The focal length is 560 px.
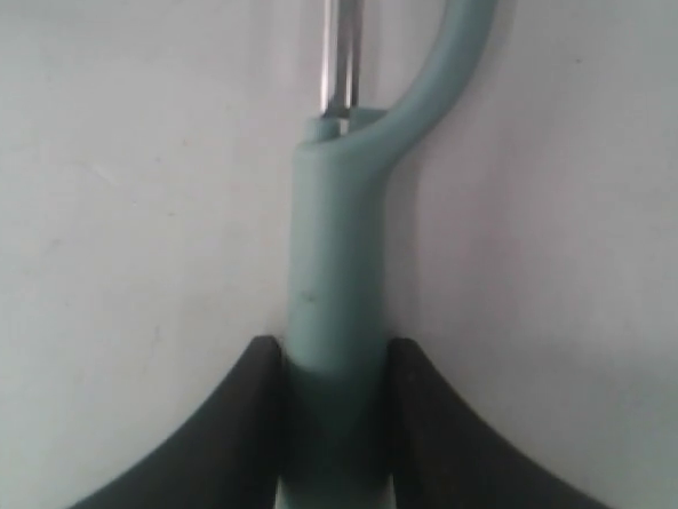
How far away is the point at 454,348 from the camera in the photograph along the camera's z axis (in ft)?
0.417

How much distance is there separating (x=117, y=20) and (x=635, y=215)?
4.37 inches

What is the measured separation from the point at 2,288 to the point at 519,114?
11.5cm

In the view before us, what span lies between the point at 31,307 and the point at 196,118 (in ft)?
0.183

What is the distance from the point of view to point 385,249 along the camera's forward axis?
4.74 inches

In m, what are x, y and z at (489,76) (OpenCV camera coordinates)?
(0.030, -0.035, 0.111)

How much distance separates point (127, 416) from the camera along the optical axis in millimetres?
131

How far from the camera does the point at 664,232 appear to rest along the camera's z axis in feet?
0.393

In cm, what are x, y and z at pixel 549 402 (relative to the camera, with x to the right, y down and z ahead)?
(4.8, 3.3, 13.1)

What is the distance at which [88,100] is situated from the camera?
0.364 feet

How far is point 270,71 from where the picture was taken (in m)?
0.110

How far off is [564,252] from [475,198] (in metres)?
0.023

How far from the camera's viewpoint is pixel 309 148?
106mm

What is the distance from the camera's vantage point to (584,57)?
0.360 feet

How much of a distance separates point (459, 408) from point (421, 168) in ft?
0.161

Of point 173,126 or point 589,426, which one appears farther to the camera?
point 589,426

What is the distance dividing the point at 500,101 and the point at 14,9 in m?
0.096

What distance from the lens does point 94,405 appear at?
0.428 ft

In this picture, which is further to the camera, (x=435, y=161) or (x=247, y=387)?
(x=435, y=161)

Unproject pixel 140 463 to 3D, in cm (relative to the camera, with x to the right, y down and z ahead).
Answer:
(-2.6, 2.7, 7.4)
